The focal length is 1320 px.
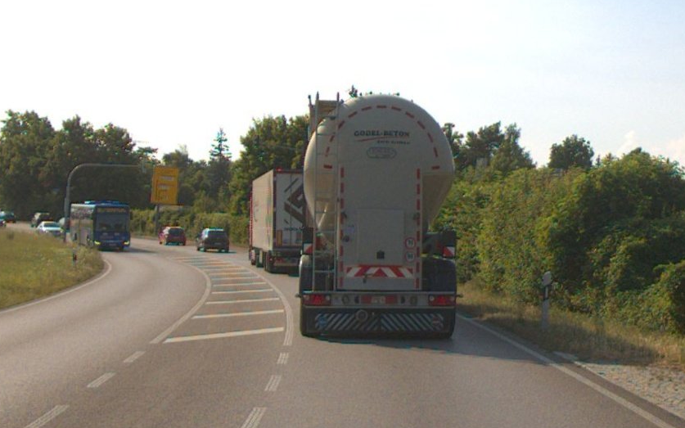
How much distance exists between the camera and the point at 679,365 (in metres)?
17.1

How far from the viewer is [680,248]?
91.2ft

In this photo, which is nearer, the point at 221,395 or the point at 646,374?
the point at 221,395

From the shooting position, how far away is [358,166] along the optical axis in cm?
2096

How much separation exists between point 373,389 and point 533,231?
18585 mm

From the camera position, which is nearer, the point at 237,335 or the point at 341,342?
the point at 341,342

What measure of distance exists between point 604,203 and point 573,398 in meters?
16.5

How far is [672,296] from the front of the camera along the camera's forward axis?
23154 mm

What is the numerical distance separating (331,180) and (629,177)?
10.3 meters

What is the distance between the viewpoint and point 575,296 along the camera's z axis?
29.2 meters

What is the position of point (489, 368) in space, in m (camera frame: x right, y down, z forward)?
(1.84, 1.84, 16.40)

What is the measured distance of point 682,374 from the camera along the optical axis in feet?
52.6

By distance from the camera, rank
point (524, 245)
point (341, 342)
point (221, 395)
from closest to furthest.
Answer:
point (221, 395) → point (341, 342) → point (524, 245)

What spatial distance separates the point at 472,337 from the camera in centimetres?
2173

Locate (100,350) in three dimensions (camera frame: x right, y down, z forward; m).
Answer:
(-3.30, 1.79, 18.39)

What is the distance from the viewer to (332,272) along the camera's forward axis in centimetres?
2075

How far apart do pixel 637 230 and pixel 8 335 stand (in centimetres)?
1359

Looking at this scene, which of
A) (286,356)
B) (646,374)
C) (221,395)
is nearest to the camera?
(221,395)

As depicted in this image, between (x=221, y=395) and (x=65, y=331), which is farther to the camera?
(x=65, y=331)

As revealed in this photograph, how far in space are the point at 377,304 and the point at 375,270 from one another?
20.2 inches

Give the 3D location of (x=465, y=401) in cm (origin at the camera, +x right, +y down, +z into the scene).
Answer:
(121, 176, 1296)

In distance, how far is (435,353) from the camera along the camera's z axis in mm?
18572

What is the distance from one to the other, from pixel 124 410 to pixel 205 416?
0.86 m
